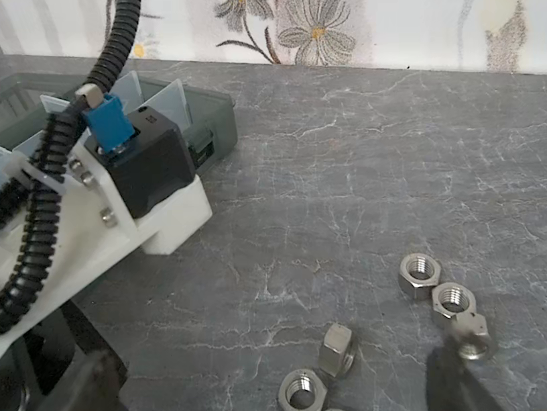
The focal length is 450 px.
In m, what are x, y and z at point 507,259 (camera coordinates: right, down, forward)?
(0.152, 0.030, 0.311)

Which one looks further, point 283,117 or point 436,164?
point 283,117

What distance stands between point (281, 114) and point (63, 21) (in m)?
0.427

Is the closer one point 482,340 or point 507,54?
point 482,340

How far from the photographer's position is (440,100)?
45.7 centimetres

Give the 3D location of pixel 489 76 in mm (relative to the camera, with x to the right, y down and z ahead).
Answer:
(226, -128, 470)

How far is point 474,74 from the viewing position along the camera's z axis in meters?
0.477

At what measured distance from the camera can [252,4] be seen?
1.802ft

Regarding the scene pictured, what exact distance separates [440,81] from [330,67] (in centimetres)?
12.5

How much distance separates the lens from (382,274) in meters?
0.319

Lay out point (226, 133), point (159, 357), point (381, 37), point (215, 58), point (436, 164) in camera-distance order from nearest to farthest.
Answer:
point (159, 357) → point (436, 164) → point (226, 133) → point (381, 37) → point (215, 58)

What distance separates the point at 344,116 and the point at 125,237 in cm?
34.4

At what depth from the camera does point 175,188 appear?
16.4cm

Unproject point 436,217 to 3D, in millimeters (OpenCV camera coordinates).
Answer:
(121, 6, 346)

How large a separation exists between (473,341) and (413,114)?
0.245 meters

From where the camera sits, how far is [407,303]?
0.986ft

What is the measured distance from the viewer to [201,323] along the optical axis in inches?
12.23

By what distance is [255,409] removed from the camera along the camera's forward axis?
267 millimetres

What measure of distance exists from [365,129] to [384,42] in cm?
14.5

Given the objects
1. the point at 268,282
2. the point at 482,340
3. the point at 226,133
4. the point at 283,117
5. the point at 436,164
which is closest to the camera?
the point at 482,340

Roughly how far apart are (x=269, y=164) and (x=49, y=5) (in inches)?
19.26

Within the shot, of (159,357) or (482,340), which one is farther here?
(159,357)

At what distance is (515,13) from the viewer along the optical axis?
1.511 feet
